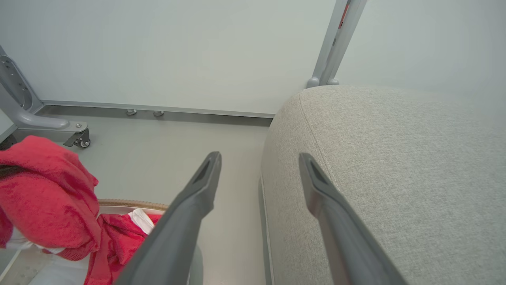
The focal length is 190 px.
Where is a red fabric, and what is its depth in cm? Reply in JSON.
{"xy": [48, 198], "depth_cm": 18.7}
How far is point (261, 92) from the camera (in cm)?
67.5
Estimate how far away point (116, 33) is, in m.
0.52
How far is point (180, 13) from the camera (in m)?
0.50
